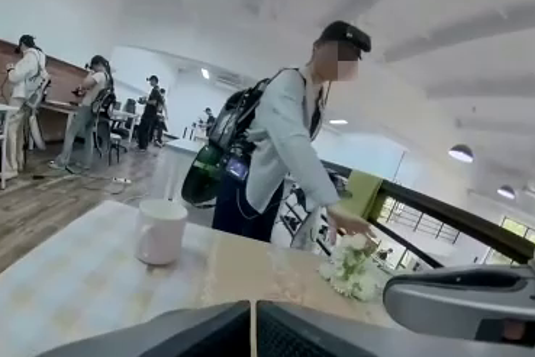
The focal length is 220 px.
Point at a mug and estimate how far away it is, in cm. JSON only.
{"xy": [163, 231], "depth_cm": 31.5}
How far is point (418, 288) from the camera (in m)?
0.11
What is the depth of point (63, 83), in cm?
250.0
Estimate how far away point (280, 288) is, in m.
0.39
